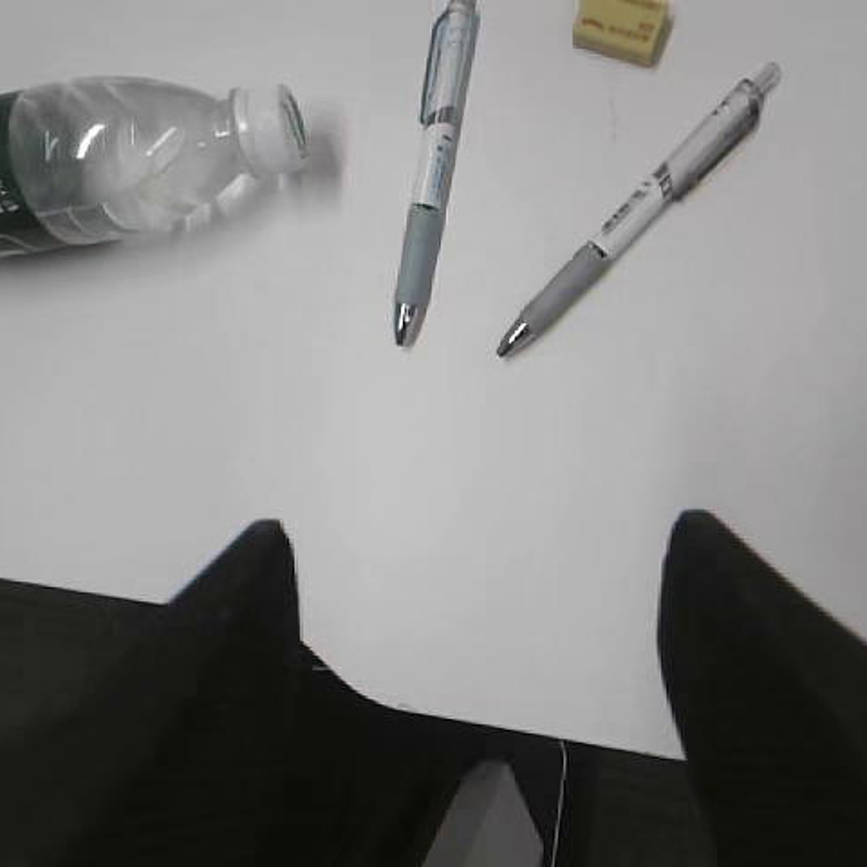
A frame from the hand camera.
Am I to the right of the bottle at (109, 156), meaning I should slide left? Yes.
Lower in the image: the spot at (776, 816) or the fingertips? The spot at (776, 816).
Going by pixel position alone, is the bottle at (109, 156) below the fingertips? No.
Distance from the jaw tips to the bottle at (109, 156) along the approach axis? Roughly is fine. 9in.
